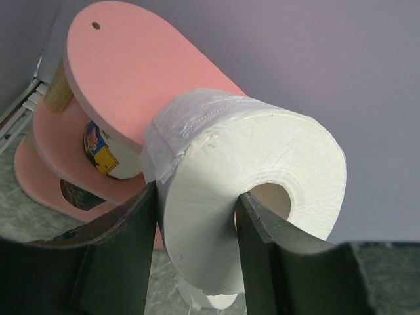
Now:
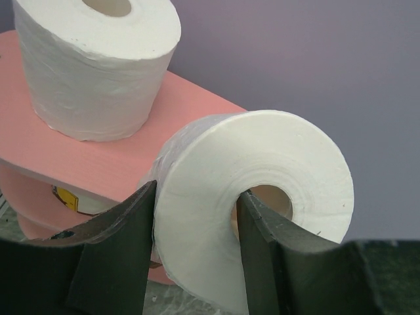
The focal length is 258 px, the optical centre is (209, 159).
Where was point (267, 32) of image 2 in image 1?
[297, 55]
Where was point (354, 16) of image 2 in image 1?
[363, 63]
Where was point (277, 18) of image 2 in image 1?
[309, 47]
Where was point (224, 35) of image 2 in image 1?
[262, 46]
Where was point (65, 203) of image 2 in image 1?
[97, 165]
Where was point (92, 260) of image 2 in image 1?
on the gripper
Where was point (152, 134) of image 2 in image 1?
hidden
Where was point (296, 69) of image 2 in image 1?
[307, 88]
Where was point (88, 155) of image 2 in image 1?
hidden
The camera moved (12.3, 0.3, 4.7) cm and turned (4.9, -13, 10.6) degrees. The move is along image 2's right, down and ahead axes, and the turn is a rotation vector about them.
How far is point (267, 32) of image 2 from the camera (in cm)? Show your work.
In image 1: (297, 55)
Lens distortion: small
Without the rotation = (297, 55) rotated by (-4.9, 13, -10.6) degrees = (343, 50)
Parallax in x = 343 - 267 = 76 px
Pixels from centre = 343 - 209 = 134 px
Depth = (focal length * move right - pixels from centre * move ahead) / parallax = (258 * 12.3 - 134 * 4.7) / 76 = (3173.4 - 629.8) / 76 = 2543.6 / 76 = 33.5 cm
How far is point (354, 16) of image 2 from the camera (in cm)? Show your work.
In image 1: (363, 63)
Lens distortion: small
Without the rotation = (363, 63) rotated by (-4.9, 13, -10.6) degrees = (425, 37)
Parallax in x = 425 - 354 = 71 px
Pixels from centre = 425 - 209 = 216 px
Depth = (focal length * move right - pixels from centre * move ahead) / parallax = (258 * 12.3 - 216 * 4.7) / 71 = (3173.4 - 1015.2) / 71 = 2158.2 / 71 = 30.4 cm
